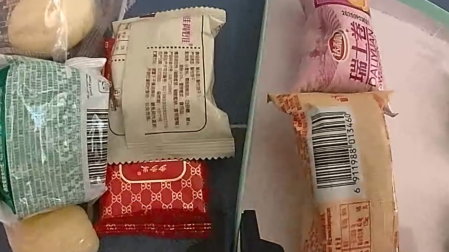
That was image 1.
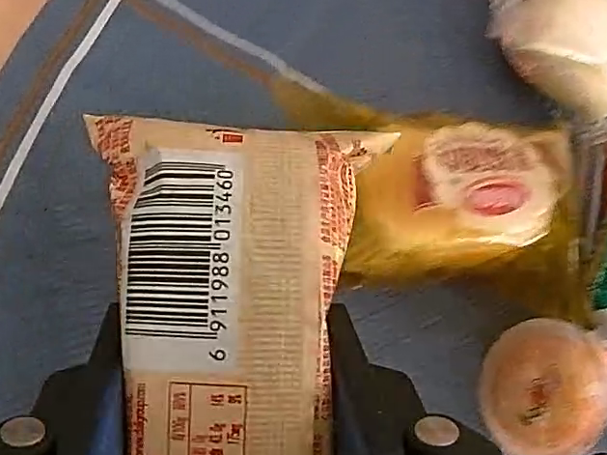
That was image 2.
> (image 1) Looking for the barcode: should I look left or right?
Right.
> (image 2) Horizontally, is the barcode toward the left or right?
Left.
